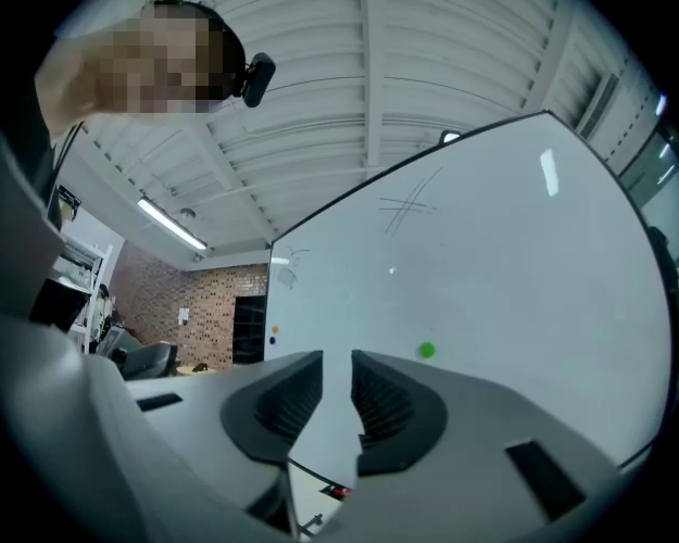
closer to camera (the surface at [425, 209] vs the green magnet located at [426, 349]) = The green magnet located at [426, 349].
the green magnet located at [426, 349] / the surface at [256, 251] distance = 297 centimeters.
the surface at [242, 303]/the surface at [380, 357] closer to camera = The surface at [380, 357].
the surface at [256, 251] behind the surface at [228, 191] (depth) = 122 centimeters.
